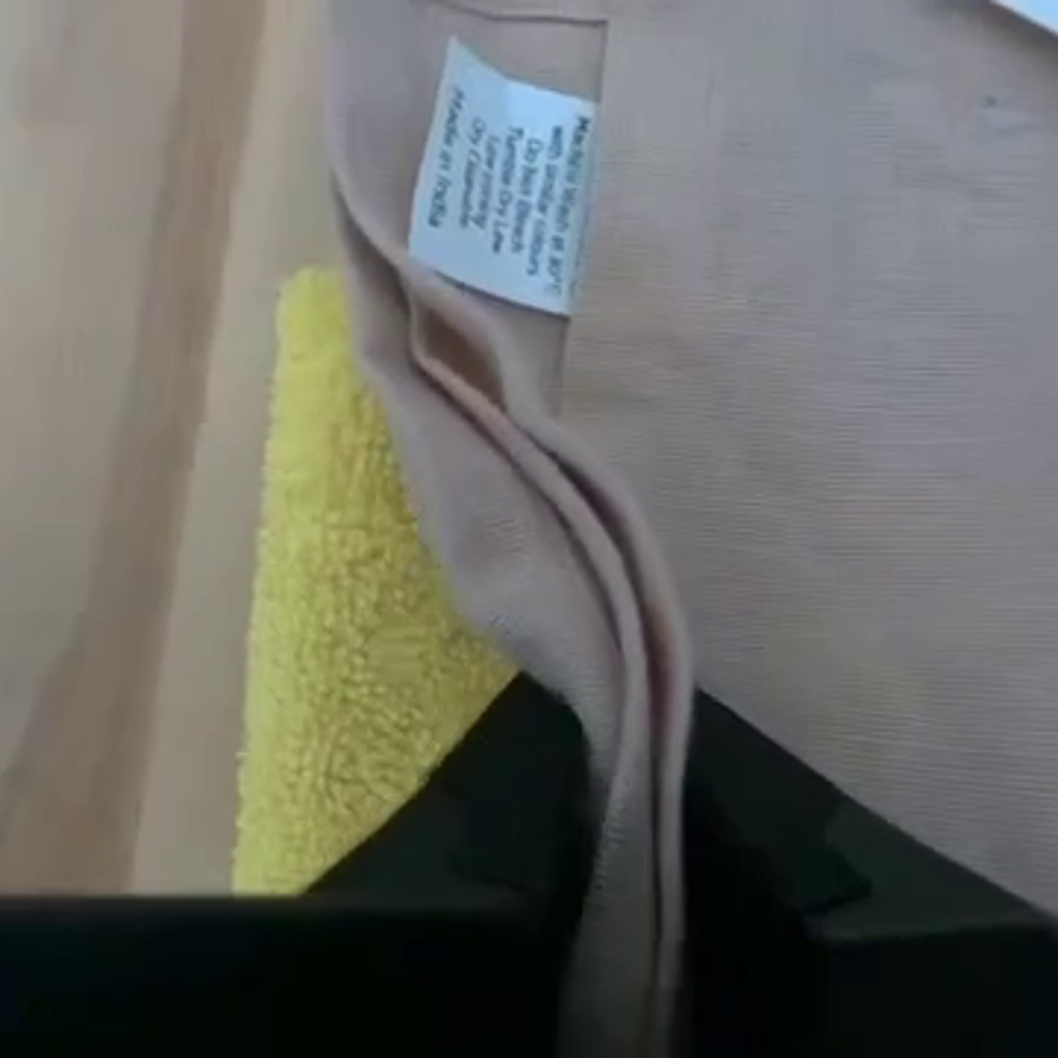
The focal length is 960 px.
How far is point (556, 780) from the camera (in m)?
0.075
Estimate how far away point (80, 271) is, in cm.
14.0
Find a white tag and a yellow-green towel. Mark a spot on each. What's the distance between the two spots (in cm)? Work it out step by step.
White tag: at (501, 192), depth ≈ 10.7 cm
Yellow-green towel: at (377, 677), depth ≈ 10.7 cm
Offset in the image plane ≈ 5.6 cm
Depth offset = 10.7 - 10.7 = 0.0 cm
Straight-line distance = √(offset in the image plane² + depth offset²) = √(5.6² + 0.0²) = 5.6 cm
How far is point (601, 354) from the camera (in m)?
0.106
